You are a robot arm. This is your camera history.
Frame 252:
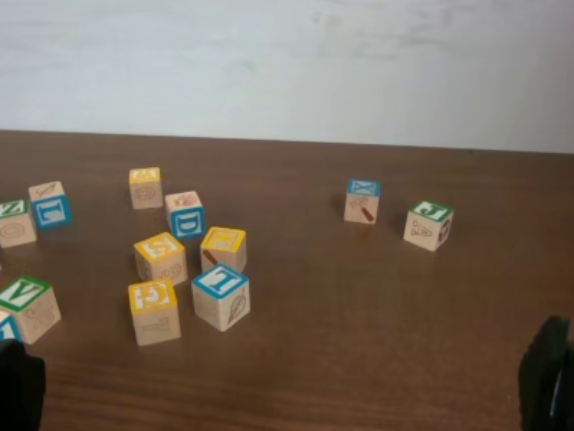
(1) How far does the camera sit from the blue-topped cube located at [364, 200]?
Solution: 459 mm
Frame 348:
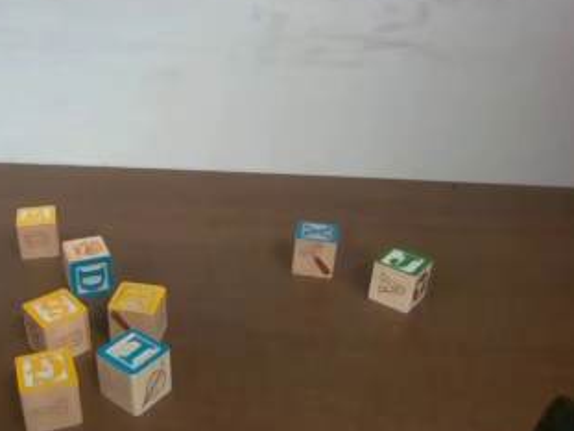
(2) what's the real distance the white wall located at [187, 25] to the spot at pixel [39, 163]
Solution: 217 mm
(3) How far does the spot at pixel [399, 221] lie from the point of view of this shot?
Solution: 563 mm
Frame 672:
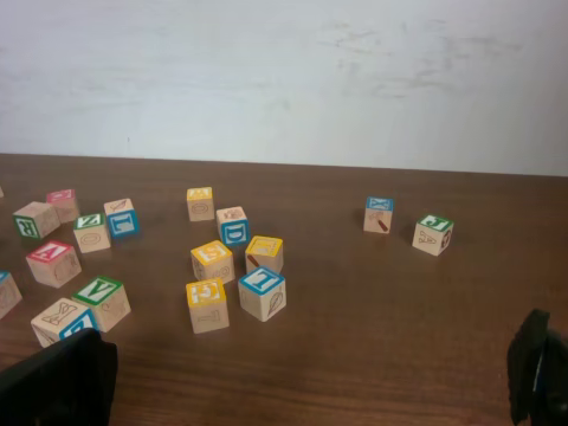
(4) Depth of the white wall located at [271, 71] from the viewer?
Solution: 563 mm
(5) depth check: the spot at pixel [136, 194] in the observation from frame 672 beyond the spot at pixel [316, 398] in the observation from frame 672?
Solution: Yes
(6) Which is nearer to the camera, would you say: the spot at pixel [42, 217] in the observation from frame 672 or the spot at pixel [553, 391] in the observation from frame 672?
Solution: The spot at pixel [553, 391] in the observation from frame 672
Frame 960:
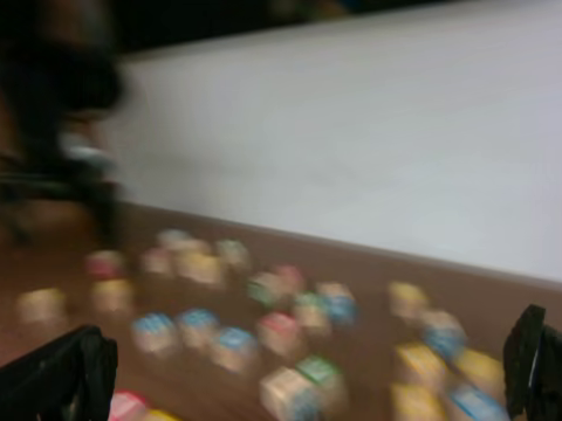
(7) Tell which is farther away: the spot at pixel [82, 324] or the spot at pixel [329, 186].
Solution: The spot at pixel [329, 186]
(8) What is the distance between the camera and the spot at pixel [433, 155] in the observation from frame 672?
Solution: 596 mm
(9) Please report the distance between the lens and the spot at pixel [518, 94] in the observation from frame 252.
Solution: 579 mm
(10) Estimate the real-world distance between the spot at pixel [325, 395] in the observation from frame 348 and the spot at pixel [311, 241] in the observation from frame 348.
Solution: 140 mm
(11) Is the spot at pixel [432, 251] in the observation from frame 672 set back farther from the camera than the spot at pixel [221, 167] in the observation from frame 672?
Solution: No
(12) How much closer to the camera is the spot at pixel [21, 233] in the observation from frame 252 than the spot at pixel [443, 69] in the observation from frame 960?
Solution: 134 mm
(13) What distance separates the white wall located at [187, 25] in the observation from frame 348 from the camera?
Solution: 560 mm
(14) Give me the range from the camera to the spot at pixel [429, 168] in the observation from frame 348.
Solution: 643 mm
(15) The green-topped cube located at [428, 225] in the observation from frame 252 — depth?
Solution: 422 mm
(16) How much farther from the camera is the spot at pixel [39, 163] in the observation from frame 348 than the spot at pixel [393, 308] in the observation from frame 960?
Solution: 111 mm
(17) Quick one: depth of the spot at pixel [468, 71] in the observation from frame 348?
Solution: 598 mm
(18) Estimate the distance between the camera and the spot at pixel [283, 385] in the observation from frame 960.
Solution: 346 mm
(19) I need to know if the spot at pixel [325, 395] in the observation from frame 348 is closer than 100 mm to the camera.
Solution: No
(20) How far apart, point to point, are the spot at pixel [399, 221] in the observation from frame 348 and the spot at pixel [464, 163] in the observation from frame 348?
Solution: 123 mm
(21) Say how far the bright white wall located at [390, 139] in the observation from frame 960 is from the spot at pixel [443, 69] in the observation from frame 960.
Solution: 129 mm
